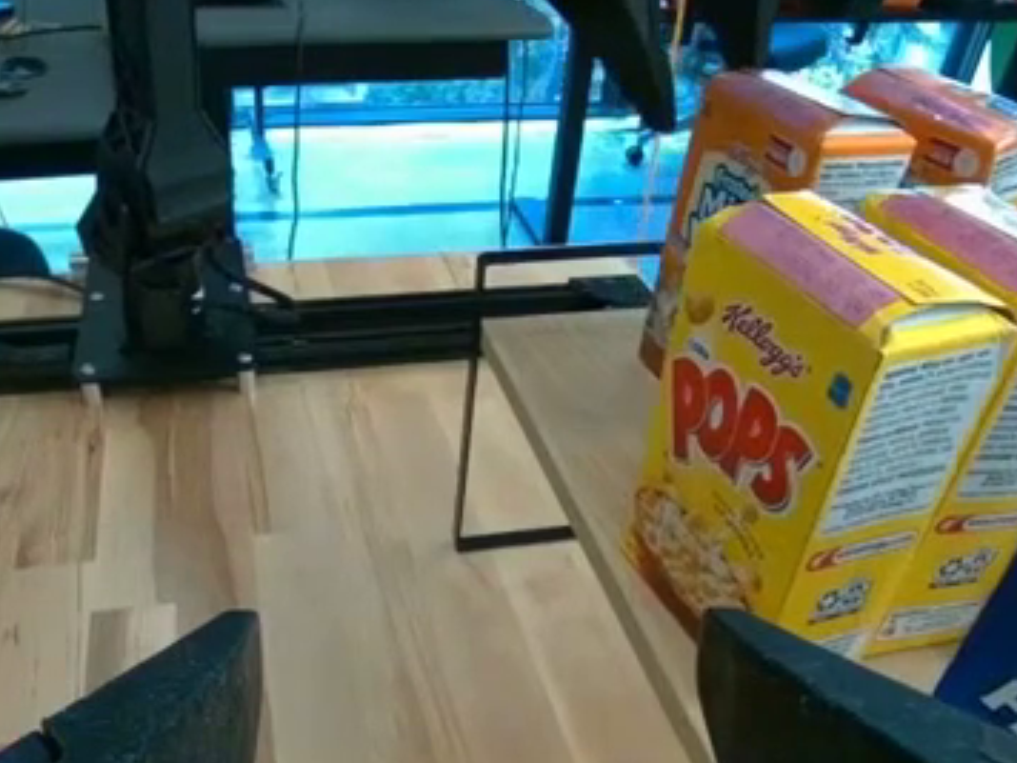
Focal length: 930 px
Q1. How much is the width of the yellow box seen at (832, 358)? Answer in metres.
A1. It measures about 0.079 metres.

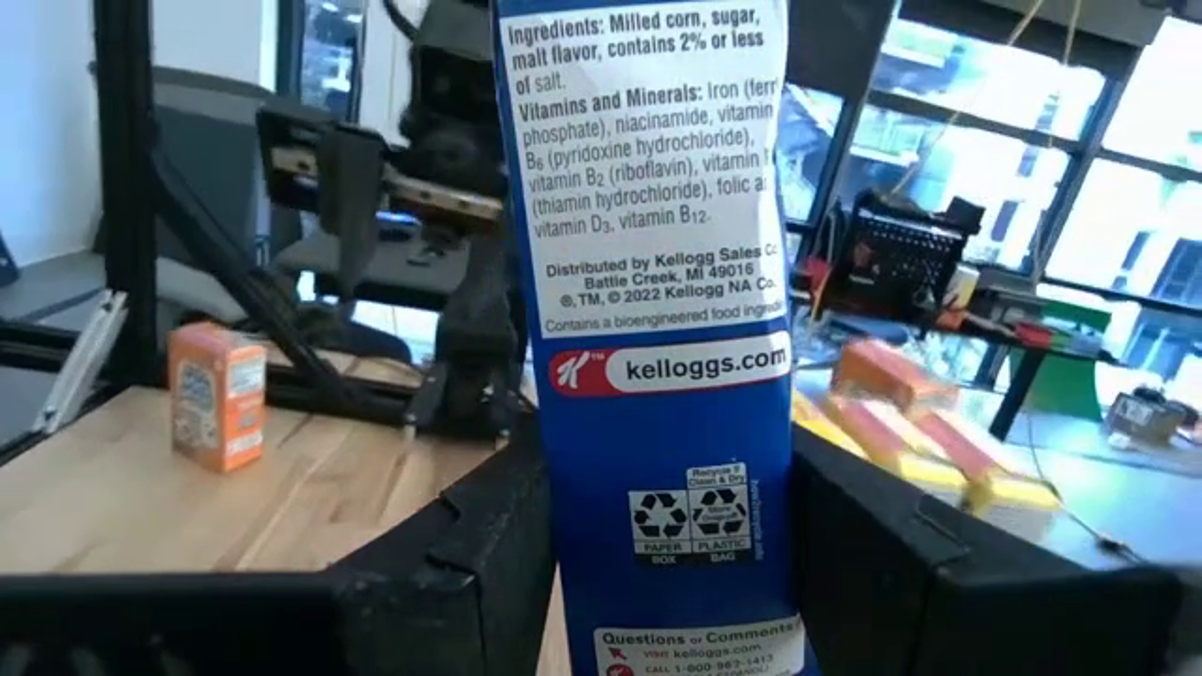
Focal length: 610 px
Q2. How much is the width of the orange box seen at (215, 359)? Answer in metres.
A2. It measures about 0.085 metres.

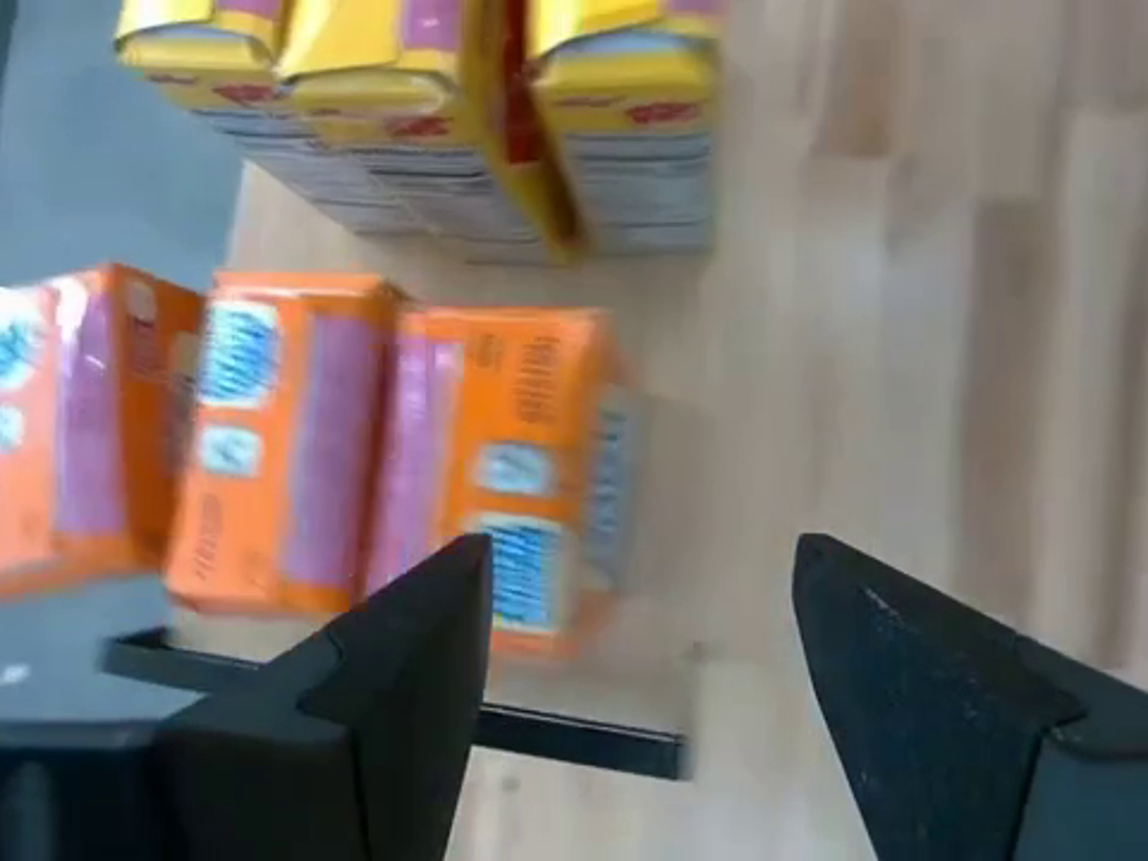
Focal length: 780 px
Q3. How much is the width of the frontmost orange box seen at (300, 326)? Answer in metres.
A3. It measures about 0.039 metres.

